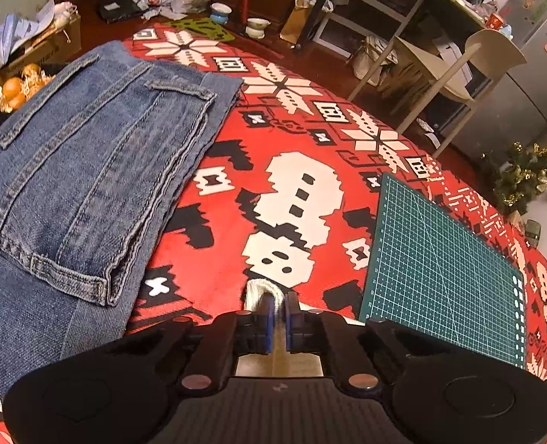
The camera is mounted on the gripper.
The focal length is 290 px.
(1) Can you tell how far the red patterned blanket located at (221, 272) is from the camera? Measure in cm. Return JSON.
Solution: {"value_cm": 17.8}
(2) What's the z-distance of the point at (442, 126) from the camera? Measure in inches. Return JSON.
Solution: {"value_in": 55.1}
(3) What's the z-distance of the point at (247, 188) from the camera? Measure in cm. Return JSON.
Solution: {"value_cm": 21.3}
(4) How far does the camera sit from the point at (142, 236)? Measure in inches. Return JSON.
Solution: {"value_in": 5.8}
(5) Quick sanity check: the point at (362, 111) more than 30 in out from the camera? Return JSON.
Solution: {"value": false}
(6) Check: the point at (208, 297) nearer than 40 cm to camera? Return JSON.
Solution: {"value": true}
